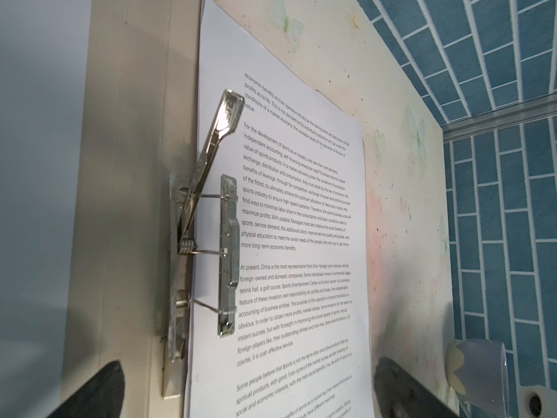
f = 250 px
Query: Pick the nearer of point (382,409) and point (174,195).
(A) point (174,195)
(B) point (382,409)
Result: (B) point (382,409)
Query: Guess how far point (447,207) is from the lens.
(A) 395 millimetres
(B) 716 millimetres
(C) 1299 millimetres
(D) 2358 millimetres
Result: (B) 716 millimetres
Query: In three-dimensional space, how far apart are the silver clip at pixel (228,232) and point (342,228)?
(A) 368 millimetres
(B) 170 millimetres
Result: (B) 170 millimetres
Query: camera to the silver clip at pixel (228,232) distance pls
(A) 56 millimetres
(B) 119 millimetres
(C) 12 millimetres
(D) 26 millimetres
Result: (B) 119 millimetres
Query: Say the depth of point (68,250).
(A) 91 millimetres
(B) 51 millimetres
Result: (A) 91 millimetres
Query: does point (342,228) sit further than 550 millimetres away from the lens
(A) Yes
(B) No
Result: (B) No
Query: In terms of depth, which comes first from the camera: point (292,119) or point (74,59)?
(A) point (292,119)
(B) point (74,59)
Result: (B) point (74,59)
